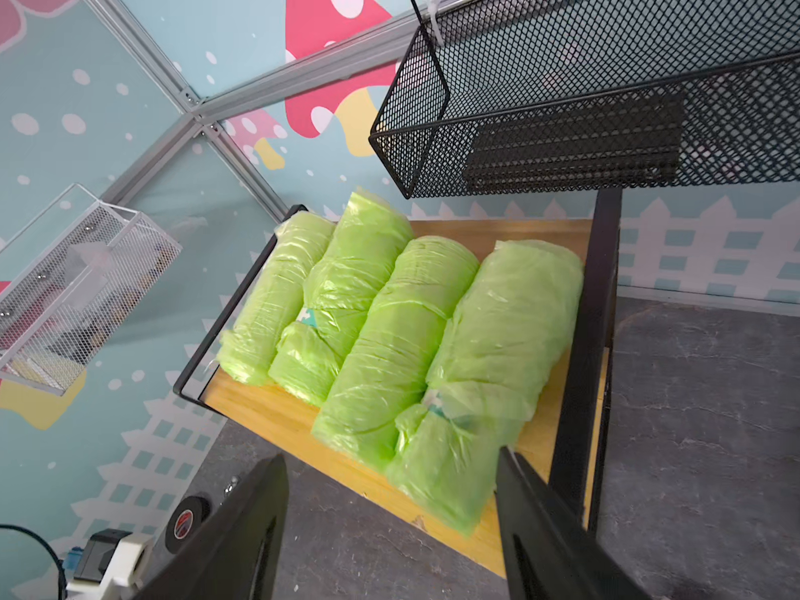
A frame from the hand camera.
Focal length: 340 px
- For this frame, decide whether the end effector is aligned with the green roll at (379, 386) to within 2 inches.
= yes
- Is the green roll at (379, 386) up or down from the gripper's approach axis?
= down
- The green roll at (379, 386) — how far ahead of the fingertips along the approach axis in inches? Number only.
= 2.8
